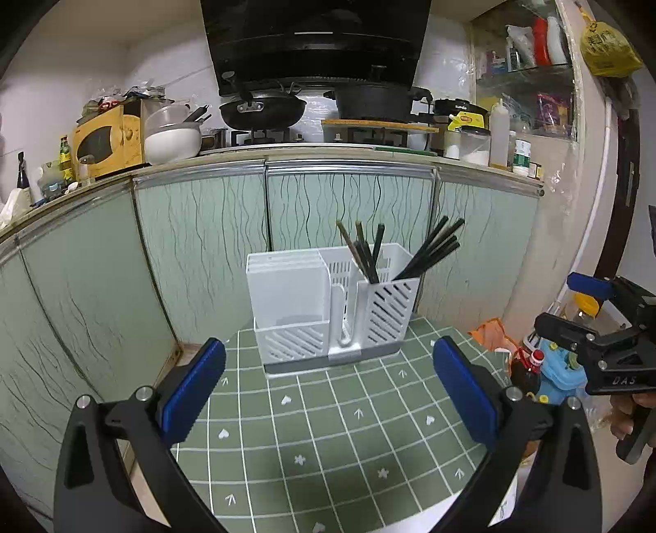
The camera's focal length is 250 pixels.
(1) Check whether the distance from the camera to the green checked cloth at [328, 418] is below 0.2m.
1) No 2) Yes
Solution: 1
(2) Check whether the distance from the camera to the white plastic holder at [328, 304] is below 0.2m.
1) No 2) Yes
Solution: 1
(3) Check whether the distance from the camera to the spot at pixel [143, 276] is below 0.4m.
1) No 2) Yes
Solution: 1
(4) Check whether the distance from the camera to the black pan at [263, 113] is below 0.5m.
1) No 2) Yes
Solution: 1
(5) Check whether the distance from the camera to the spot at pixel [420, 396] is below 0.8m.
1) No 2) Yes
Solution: 2
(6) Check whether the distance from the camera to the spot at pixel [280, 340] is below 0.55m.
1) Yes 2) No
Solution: 1
